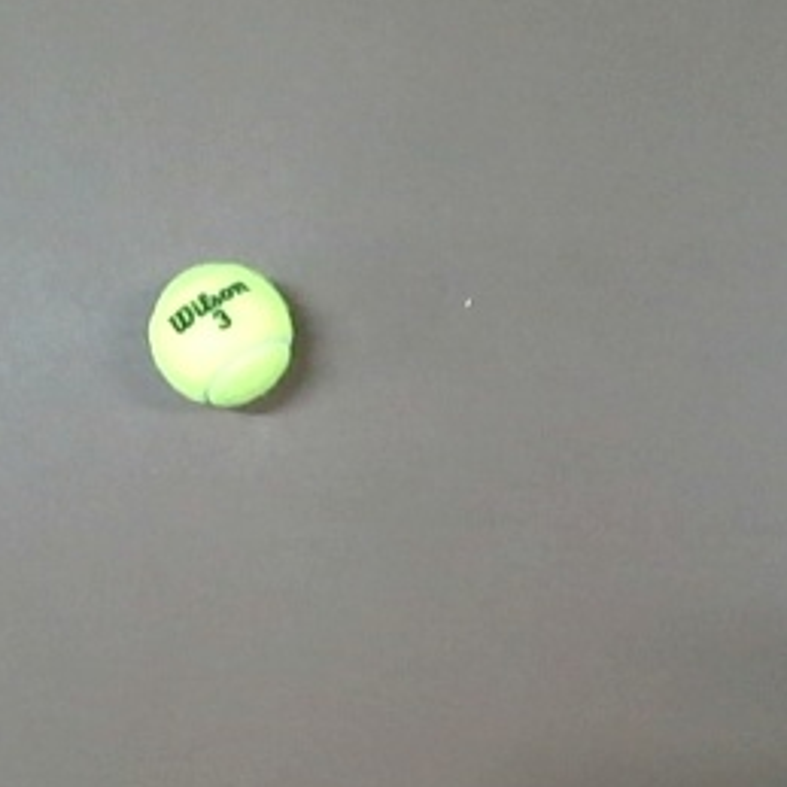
Grasp planning: width of the ball seen at (223, 329), in inches? Just the number. 2.7
I want to know how far the ball seen at (223, 329) is from the camera. I need it in inches. Just the number. 21.8
